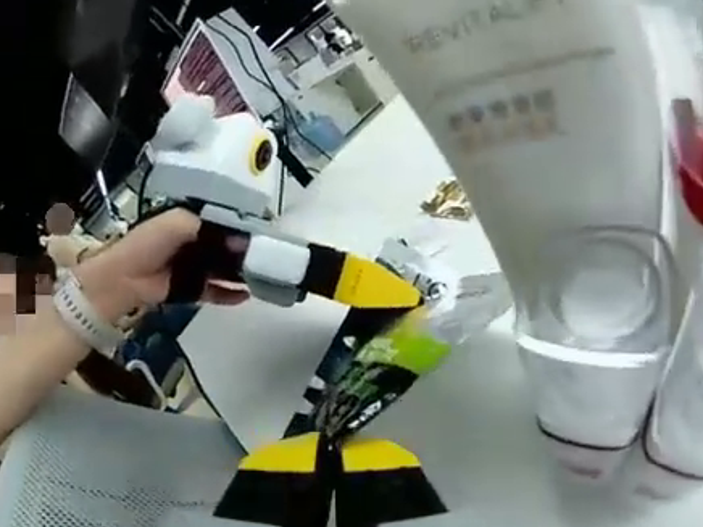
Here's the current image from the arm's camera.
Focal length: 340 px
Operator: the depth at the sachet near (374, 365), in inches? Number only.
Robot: 5.1
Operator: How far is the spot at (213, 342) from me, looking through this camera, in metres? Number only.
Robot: 0.387
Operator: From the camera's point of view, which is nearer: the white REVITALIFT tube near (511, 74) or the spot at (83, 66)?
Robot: white REVITALIFT tube near (511, 74)
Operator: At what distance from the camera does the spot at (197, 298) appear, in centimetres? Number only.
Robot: 22.5
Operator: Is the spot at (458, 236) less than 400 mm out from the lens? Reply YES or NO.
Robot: YES
